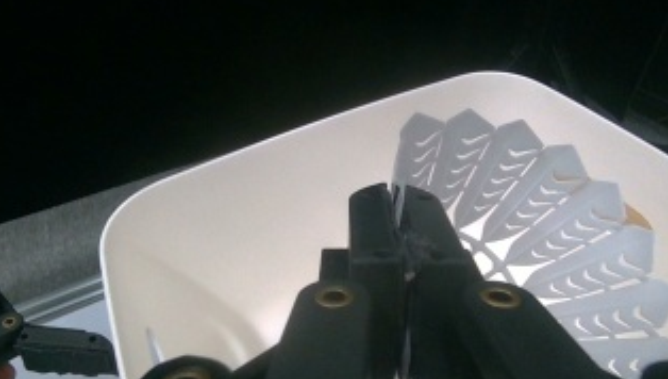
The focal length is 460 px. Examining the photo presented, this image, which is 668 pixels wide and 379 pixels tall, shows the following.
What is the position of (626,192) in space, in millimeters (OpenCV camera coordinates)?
(160, 2, 248)

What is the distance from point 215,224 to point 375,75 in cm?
120.8

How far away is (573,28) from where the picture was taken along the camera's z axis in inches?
50.02

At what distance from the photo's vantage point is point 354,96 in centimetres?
142.1

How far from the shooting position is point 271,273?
311 mm

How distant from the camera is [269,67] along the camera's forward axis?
1.253 m

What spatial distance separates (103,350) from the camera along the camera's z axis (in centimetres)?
19.9

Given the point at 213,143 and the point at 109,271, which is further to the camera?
the point at 213,143

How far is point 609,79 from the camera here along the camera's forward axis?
4.180ft

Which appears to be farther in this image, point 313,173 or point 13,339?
point 313,173

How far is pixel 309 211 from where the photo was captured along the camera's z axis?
0.295 meters

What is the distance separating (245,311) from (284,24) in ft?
3.331

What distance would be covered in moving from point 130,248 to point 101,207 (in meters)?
1.275

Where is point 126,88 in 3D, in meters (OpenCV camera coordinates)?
(-0.505, -0.247, 1.142)

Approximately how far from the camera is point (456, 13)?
1.372 metres

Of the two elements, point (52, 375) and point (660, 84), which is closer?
point (52, 375)

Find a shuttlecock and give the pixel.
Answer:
(530, 233)

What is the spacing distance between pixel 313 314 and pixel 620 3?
138.9 centimetres
